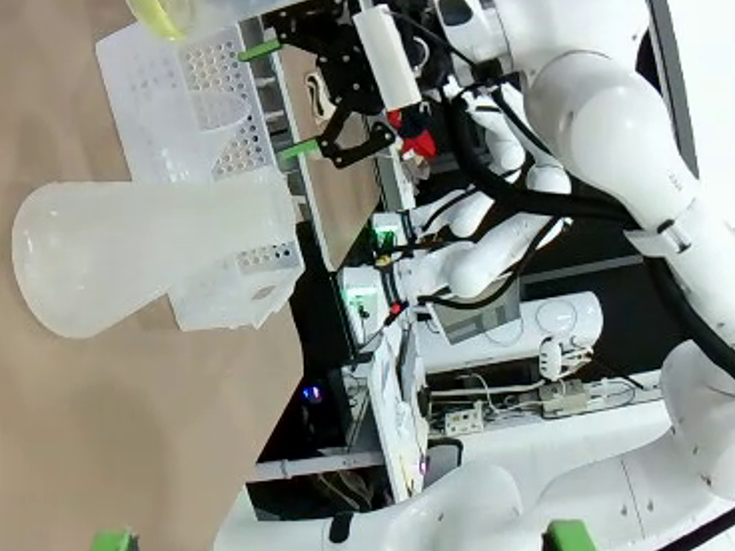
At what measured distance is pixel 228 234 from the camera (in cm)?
40.9

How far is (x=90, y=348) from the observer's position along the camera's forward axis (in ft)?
1.571

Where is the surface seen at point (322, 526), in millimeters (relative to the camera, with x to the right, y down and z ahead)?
(-55, 312, 863)

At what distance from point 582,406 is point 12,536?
15.406 ft

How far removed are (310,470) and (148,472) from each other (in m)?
1.634

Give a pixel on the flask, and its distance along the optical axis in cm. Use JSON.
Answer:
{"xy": [150, 248], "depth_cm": 40.9}

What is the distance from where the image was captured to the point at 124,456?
487 mm

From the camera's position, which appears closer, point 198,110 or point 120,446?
point 120,446

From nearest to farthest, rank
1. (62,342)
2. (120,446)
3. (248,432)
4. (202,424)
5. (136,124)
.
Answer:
(62,342)
(120,446)
(136,124)
(202,424)
(248,432)

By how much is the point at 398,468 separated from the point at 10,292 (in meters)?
1.786

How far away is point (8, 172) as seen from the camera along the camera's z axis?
41.8 cm

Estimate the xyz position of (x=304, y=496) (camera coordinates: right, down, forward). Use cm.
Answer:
(-21.7, 76.2, 241.7)

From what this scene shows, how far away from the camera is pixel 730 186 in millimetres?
4086

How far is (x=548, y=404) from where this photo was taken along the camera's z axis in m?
4.763

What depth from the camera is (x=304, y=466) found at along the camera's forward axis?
2.099 metres

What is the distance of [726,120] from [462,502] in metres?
3.947

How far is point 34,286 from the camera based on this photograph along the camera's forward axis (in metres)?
0.412

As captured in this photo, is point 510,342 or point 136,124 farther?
point 510,342
